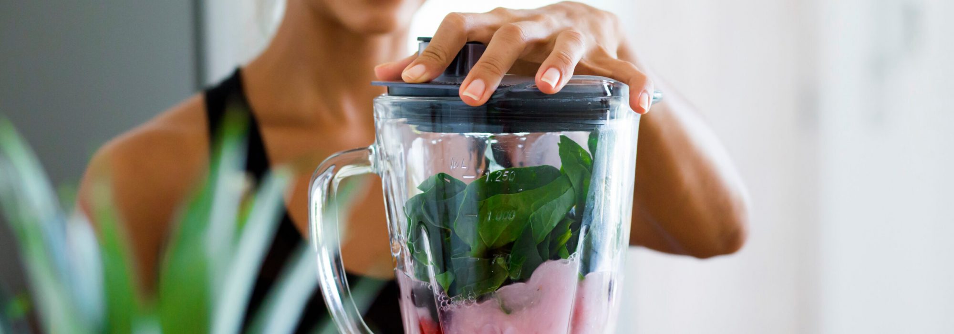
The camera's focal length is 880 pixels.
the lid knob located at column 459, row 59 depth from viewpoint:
51.8 cm
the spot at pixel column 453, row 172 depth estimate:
47.9 cm
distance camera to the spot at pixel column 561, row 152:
46.5 cm
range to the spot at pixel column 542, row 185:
45.4 cm
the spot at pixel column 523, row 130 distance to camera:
46.6 cm
